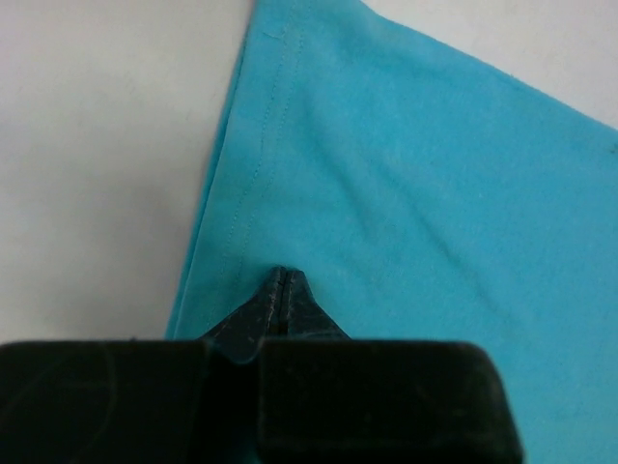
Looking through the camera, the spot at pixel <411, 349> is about 0.034 m away.
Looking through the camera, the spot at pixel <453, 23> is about 0.156 m away.
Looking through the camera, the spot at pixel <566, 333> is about 0.167 m away.
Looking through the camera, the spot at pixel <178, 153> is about 0.142 m away.
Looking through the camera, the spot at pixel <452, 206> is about 0.154 m away.
